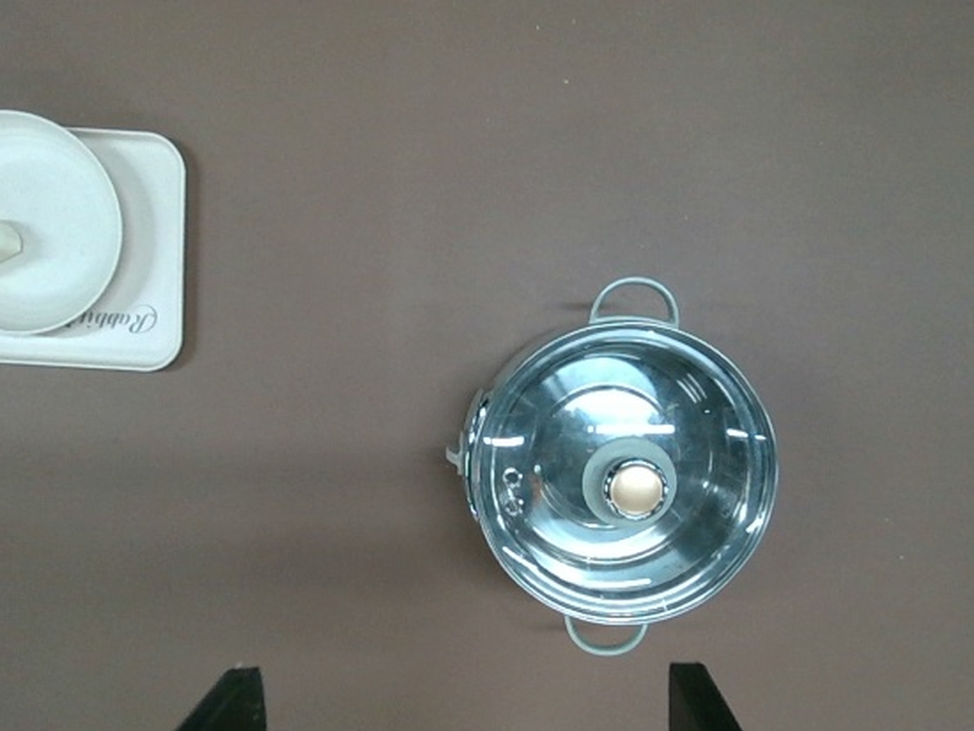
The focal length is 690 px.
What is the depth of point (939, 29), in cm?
63.6
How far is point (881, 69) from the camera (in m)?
0.639
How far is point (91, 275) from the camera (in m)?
0.645
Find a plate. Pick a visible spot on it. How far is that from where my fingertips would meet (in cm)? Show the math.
Where the fingertips would meet: at (467, 677), depth ≈ 16.4 cm
Plate: at (15, 169), depth ≈ 63.5 cm
Forward = object depth - fingertip depth = 63.5 - 16.4 = 47.1 cm
Right of the fingertips ≈ -45.5 cm
Down from the fingertips ≈ -30.2 cm
Straight-line distance = sqrt(forward^2 + right^2 + down^2) = sqrt(47.1^2 + (-45.5)^2 + (-30.2)^2) = 72.1 cm
